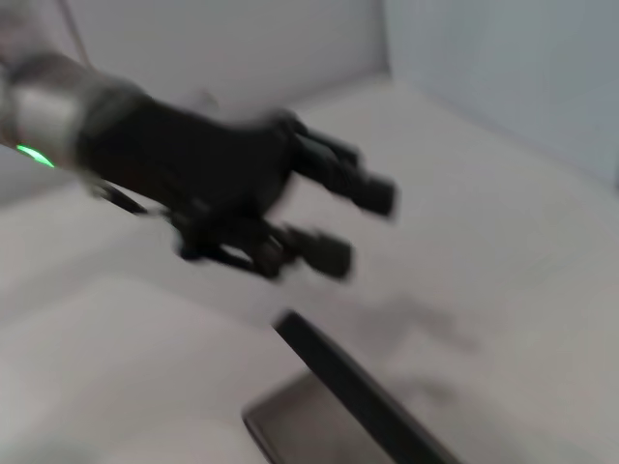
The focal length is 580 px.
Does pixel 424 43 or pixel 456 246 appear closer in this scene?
pixel 456 246

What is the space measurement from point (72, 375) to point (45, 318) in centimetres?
7.9

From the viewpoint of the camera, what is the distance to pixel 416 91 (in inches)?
28.10

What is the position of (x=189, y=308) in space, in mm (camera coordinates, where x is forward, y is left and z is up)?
(462, 100, -59)

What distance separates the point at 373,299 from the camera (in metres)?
0.441

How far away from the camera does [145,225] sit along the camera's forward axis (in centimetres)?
56.9

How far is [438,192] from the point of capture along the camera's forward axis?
546mm

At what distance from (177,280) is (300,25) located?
34.9cm

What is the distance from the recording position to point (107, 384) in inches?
16.17

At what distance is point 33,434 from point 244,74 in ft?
1.459

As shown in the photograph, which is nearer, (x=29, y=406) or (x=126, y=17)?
(x=29, y=406)

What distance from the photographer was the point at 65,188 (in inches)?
25.58

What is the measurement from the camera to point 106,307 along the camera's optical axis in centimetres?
47.8

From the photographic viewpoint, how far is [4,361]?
445 mm

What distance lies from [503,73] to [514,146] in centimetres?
7.3

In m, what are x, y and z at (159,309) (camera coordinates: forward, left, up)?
(0.466, 0.124, -0.061)

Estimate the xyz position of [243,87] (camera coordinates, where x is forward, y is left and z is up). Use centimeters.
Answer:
(68.8, 8.5, 17.1)

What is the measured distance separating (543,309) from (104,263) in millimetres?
368

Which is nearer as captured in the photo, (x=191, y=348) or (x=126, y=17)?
(x=191, y=348)

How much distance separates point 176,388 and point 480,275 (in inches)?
9.27

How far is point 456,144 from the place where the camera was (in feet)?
2.009
